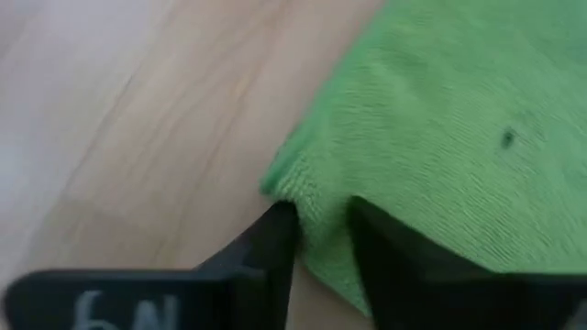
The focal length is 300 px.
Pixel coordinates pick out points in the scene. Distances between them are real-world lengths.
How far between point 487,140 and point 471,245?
4.3cm

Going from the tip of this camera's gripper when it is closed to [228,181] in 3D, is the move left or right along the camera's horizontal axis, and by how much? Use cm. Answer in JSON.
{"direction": "left", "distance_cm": 3.3}

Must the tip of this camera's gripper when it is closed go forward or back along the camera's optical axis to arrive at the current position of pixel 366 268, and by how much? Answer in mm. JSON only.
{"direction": "back", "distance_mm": 25}

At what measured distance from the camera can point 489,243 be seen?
0.370 feet

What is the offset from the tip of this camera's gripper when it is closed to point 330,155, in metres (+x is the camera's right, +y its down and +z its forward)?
(0.004, -0.022, 0.004)

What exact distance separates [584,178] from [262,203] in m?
0.132

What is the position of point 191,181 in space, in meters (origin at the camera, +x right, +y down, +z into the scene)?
(-0.036, 0.006, 0.105)

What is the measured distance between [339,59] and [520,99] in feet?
0.263

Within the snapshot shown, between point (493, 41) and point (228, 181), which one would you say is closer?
point (228, 181)

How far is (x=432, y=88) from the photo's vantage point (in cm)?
12.3

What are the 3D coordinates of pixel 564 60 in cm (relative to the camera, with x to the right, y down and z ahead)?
(12.1, -4.6, 13.1)

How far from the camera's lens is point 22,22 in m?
0.111

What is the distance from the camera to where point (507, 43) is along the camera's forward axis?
130mm

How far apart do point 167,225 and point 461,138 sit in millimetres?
117

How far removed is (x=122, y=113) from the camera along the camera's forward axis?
0.108 metres

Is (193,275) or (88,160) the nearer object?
(193,275)

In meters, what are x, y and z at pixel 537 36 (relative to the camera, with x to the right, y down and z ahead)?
(0.109, -0.057, 0.131)

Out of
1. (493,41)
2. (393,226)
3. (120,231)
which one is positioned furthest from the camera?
(493,41)

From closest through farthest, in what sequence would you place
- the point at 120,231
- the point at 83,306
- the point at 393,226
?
the point at 83,306, the point at 393,226, the point at 120,231

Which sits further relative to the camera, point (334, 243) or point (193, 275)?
point (334, 243)

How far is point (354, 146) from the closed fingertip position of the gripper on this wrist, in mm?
30

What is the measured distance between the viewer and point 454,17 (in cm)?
12.8

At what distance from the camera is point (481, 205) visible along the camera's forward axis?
0.379ft

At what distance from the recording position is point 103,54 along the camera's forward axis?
0.366 feet

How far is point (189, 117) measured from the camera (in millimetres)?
110

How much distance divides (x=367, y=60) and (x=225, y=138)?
65 millimetres

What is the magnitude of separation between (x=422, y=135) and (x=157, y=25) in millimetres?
113
